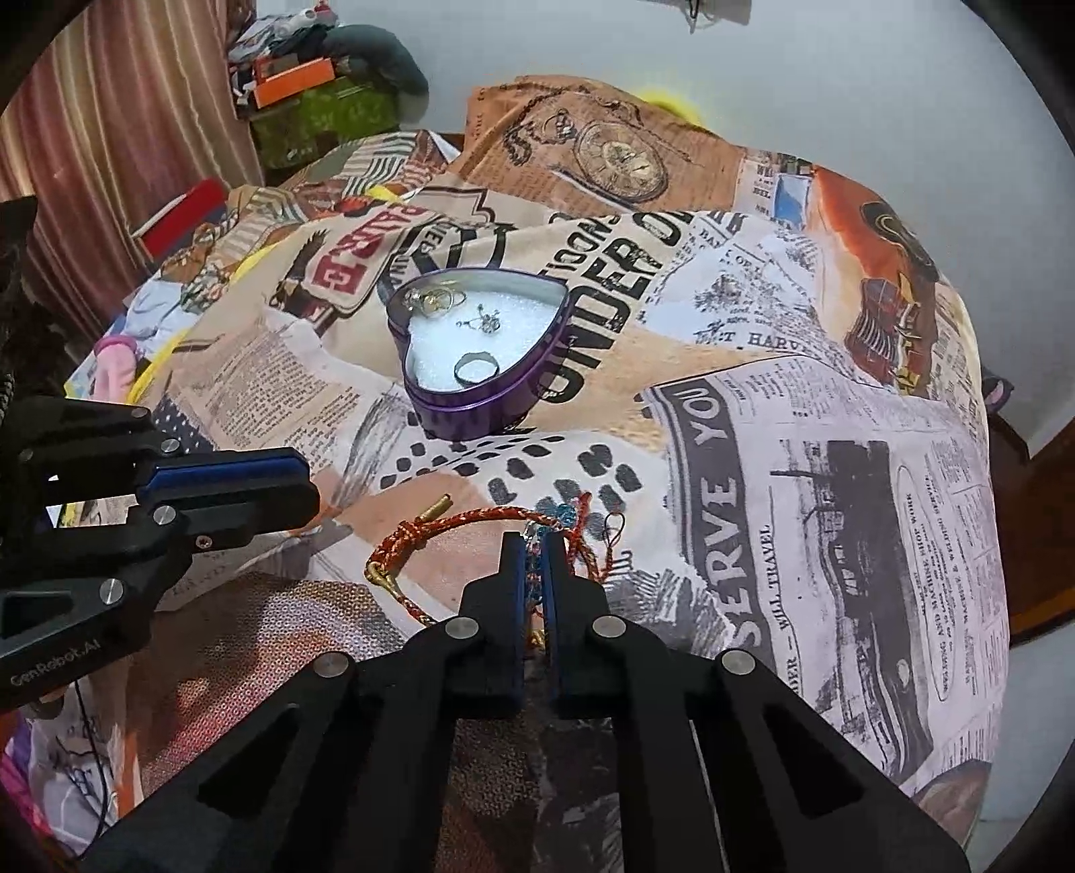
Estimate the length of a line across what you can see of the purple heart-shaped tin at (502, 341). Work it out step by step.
True size ~ 8.5 cm
Opposite edges: (401, 369), (567, 325)
Apparent size = sqrt((567 - 401)**2 + (369 - 325)**2) = 172 px
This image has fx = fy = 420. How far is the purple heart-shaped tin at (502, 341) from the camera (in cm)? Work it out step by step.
Depth = focal length * true size / apparent size = 420 * 8.5 / 172 = 20.8 cm
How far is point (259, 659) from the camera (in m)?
0.098
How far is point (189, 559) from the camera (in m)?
0.080
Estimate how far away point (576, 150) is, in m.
0.413
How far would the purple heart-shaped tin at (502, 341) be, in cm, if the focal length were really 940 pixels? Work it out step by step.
Depth = focal length * true size / apparent size = 940 * 8.5 / 172 = 46.5 cm
